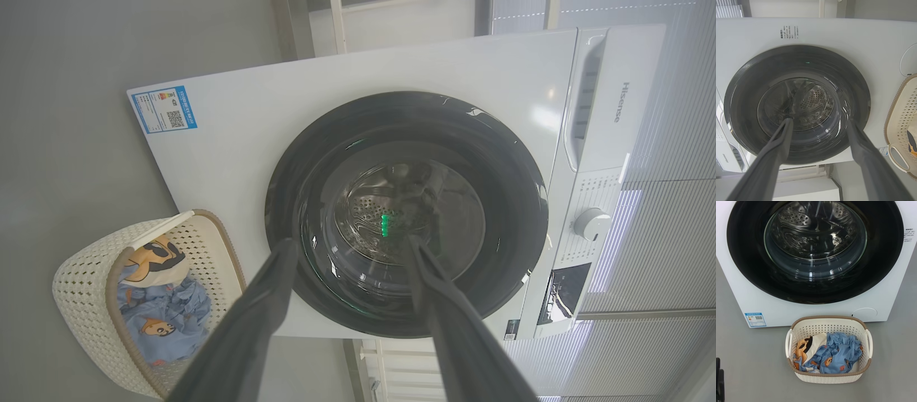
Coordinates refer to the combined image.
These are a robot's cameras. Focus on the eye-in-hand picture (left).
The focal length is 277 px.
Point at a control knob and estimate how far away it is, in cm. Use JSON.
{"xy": [592, 222], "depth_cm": 45.6}
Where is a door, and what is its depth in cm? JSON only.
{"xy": [503, 167], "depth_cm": 41.7}
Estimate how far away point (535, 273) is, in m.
0.524
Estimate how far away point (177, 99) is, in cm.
45.0
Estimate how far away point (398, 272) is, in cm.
59.0
